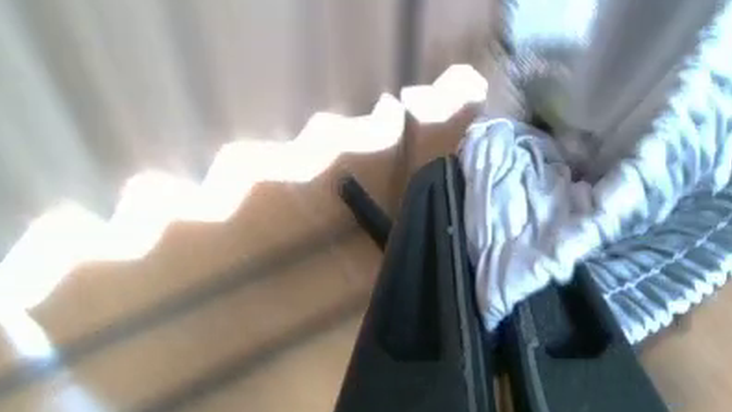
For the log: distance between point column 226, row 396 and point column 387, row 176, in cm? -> About 53.0 cm apart.
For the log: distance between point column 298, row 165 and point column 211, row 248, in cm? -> About 25.3 cm apart.
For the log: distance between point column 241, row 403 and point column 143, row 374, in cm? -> About 16.4 cm apart.
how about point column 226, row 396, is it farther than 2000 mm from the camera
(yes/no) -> No.
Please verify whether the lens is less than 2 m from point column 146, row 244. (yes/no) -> Yes.
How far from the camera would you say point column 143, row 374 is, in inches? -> Looks like 38.8 in.
